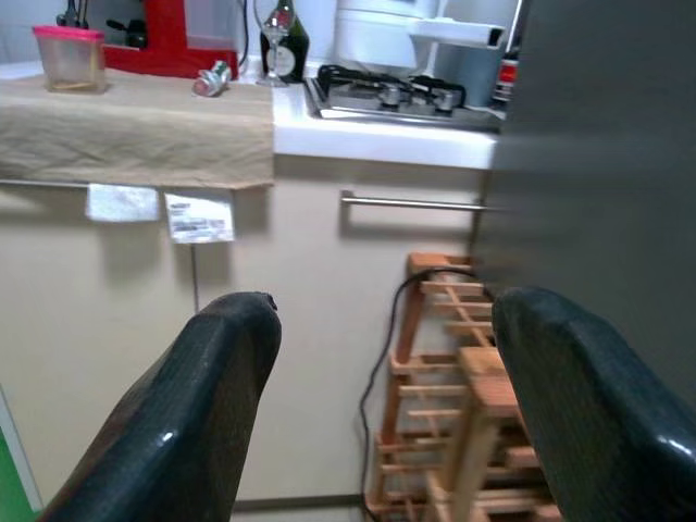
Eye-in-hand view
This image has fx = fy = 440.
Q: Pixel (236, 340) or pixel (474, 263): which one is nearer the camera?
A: pixel (236, 340)
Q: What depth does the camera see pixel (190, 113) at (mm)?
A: 491
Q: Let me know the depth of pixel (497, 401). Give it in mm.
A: 368
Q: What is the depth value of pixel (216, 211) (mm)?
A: 534
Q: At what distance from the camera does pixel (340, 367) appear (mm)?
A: 694
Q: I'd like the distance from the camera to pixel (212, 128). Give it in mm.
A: 487
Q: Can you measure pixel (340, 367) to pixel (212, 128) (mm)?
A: 397
